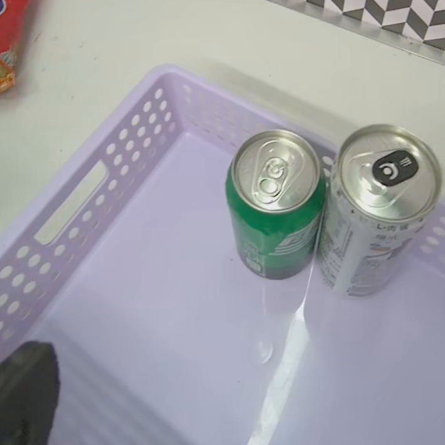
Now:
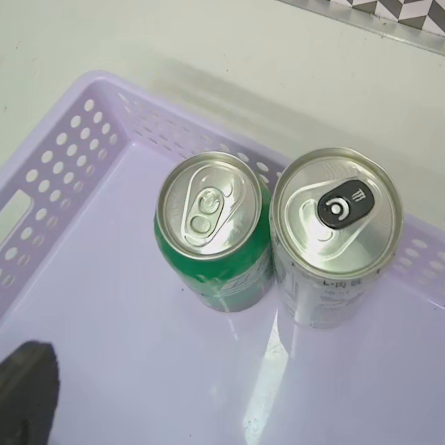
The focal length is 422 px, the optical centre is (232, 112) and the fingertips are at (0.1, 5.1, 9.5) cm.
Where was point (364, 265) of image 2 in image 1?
[411, 214]
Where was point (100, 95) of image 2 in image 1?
[168, 86]
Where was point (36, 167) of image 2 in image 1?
[114, 142]
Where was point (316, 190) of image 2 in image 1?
[370, 157]
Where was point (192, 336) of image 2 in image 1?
[236, 298]
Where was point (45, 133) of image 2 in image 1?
[124, 113]
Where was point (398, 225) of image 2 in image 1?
[437, 189]
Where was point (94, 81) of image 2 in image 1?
[165, 73]
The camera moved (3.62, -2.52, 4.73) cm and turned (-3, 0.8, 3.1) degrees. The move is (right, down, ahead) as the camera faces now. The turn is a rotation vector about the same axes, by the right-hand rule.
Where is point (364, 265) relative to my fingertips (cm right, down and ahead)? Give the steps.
In image 1: (411, 214)
Lens distortion: small
Corrected for the turn = (411, 214) rotated by (3, -0.8, -3.1) degrees = (407, 181)
Shift in y = 181 - 265 = -84 px
Pixels from centre = 181 - 112 = 69 px
Depth = (focal length · move down - pixels from centre · move ahead) / shift = (422 · (-2.52) - 69 · 4.73) / (-84) = (-1063.44 - 326.37) / (-84) = -1389.81 / (-84) = 16.5 cm
Right of the camera ≈ 5.1 cm
Down from the camera ≈ 5.6 cm
From the fingertips = (right, down, depth) - fingertips = (5.1, 5.6, 16.5) - (0.1, 5.1, 9.5) = (5.0, 0.5, 7.0) cm
Between the fingers? no
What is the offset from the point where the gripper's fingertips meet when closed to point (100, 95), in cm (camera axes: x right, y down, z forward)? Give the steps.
In image 1: (168, 86)
Lens distortion: small
Corrected for the turn = (168, 86) rotated by (3, -0.8, -3.1) degrees = (160, 67)
Shift in x = 160 - 100 = 60 px
Pixels from centre = 160 - 232 = -72 px
Depth = (focal length · move right - pixels from centre · move ahead) / shift = (422 · 3.62 - (-72) · 4.73) / 60 = (1527.64 - (-340.56)) / 60 = 1868.2 / 60 = 31.1 cm
Right of the camera ≈ -9.9 cm
Down from the camera ≈ -1.1 cm
From the fingertips = (right, down, depth) - fingertips = (-9.9, -1.1, 31.1) - (0.1, 5.1, 9.5) = (-10.0, -6.2, 21.6) cm
Between the fingers? no
